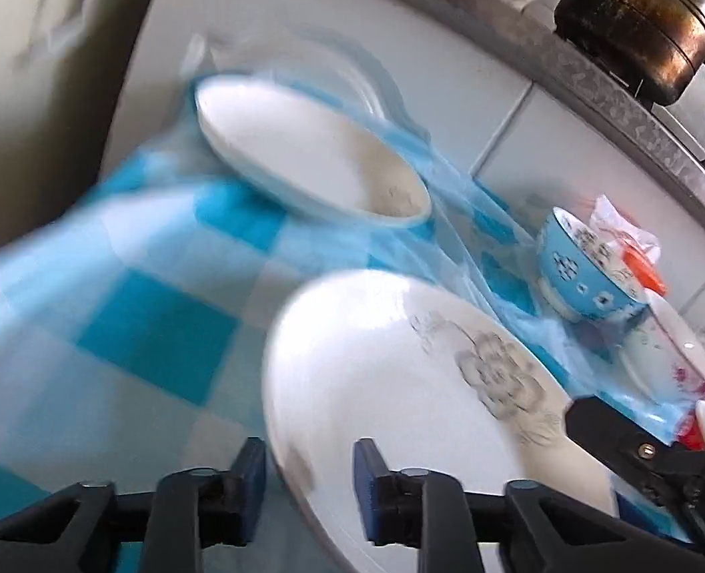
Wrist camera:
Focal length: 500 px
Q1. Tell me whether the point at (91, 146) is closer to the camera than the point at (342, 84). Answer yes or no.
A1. no

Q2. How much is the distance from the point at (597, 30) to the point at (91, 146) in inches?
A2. 28.9 inches

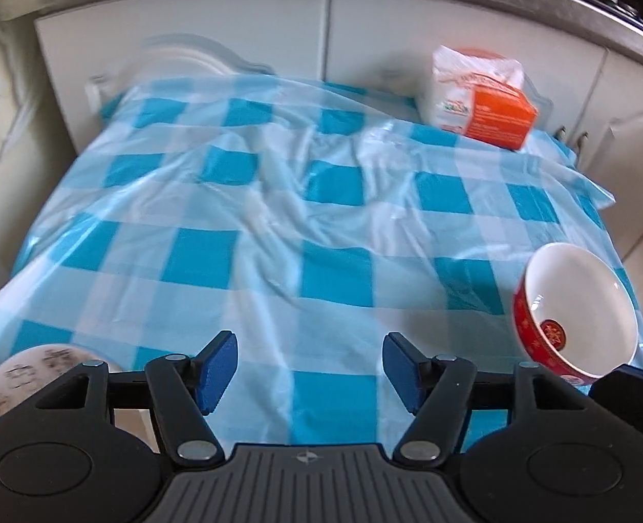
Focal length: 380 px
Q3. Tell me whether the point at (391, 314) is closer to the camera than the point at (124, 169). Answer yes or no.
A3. yes

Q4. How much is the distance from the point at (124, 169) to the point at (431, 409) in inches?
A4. 14.1 inches

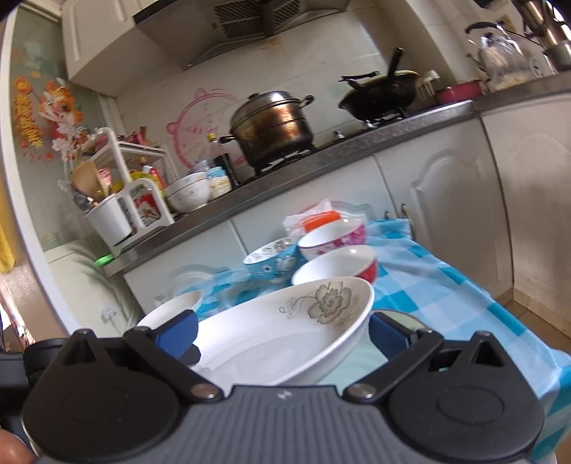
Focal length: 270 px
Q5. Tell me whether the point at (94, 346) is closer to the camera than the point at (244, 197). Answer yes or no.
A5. yes

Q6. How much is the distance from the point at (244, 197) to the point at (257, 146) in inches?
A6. 9.4 inches

